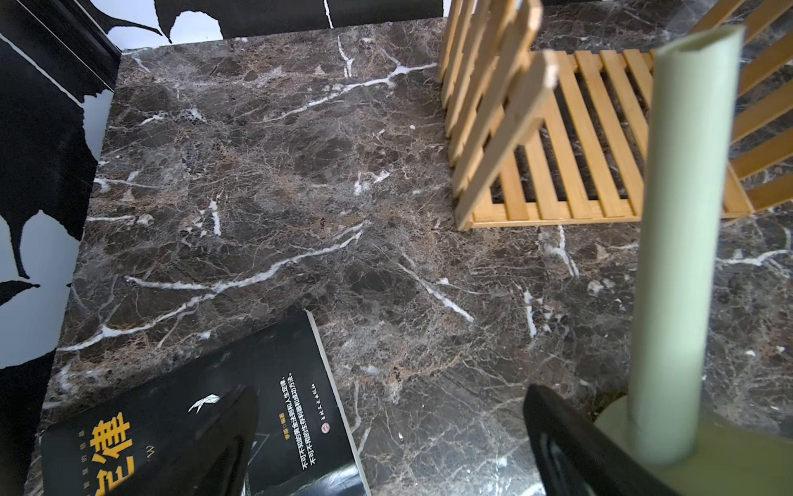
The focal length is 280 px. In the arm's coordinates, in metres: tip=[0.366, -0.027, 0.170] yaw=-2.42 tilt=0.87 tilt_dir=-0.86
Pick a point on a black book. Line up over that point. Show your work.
Black book: at (205, 421)
Going straight down, the gripper lands at: (388, 378)
Offset right in the image ≈ -0.050 m
Offset up in the image ≈ -0.004 m
Image right, in the arm's axes = (cos(yaw), sin(yaw)) = (cos(-2.42), sin(-2.42)) = (-0.751, -0.661)
Image up, in the arm's axes = (-sin(yaw), cos(yaw)) = (0.661, -0.751)
Move = offset right × image right + offset up × image up = -0.050 × (-0.751, -0.661) + (-0.004) × (0.661, -0.751) = (0.035, 0.036) m
Target = tip + move = (0.366, -0.027) + (0.035, 0.036) = (0.401, 0.009) m
Distance to move = √(0.035² + 0.036²) = 0.050 m
Lined up before the move (within 0.02 m)? 0.050 ≥ 0.02, so no
